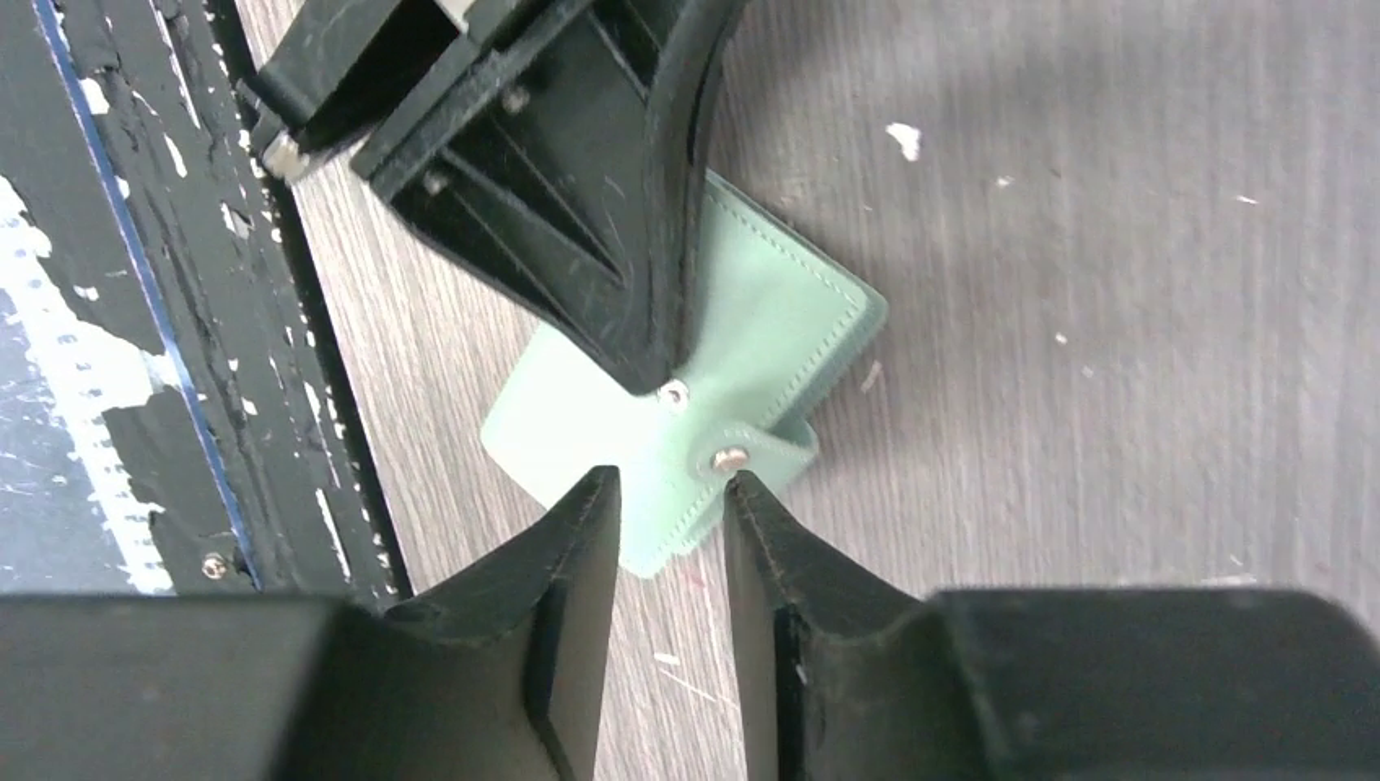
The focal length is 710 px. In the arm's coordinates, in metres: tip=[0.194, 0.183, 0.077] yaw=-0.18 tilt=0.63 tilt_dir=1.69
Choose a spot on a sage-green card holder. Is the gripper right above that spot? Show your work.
Sage-green card holder: at (793, 316)
Where the gripper would land: (700, 430)
Gap right in the picture ≈ 0.023 m
Gap up in the picture ≈ 0.030 m
Picture right, in the arm's axes = (cos(yaw), sin(yaw)) = (cos(-0.18), sin(-0.18)) = (0.984, -0.179)
Picture up, in the arm's axes = (-sin(yaw), cos(yaw)) = (0.179, 0.984)
Move = gap right · picture right + gap up · picture up = 0.023 · (0.984, -0.179) + 0.030 · (0.179, 0.984) = (0.028, 0.025) m
New position = tip + move = (0.194, 0.183) + (0.028, 0.025) = (0.222, 0.208) m
Distance to move = √(0.028² + 0.025²) = 0.038 m
Lined up (within 0.02 m)? 0.038 ≥ 0.02, so no
